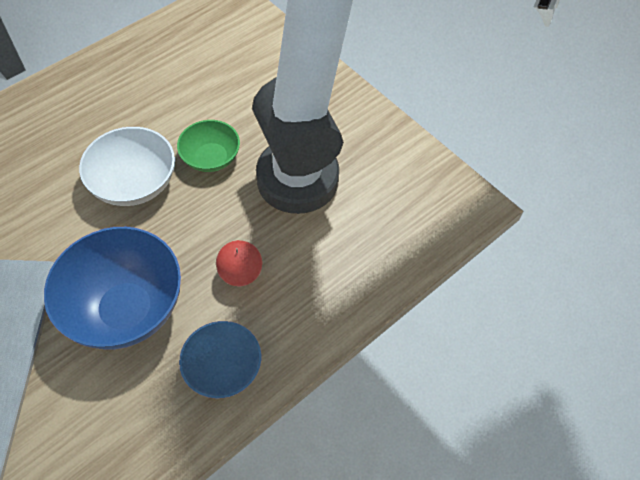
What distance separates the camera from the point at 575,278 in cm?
186.2

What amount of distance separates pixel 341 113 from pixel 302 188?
0.193m

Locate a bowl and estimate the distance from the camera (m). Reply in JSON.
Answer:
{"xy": [113, 288], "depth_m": 0.948}

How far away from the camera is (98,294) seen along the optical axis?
94.1cm

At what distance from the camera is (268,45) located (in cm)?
121.0

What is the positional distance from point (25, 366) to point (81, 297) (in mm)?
113

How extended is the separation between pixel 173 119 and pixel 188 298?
0.332 meters

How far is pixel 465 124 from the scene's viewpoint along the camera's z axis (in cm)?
214.4

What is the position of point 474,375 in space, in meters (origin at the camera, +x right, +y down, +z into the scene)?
(0.389, 0.341, 1.711)

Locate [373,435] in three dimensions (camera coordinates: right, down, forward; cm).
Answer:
(12.8, 46.9, 162.8)

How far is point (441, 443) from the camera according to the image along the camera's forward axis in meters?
1.621

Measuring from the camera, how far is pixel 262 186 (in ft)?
3.310

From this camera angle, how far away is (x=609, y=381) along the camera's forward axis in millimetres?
1710

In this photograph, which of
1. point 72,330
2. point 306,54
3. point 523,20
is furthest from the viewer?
point 523,20

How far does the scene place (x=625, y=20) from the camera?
2.410 meters

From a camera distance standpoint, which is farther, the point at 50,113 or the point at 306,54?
the point at 50,113

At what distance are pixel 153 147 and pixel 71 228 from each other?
0.575 ft

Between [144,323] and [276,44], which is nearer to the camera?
[144,323]
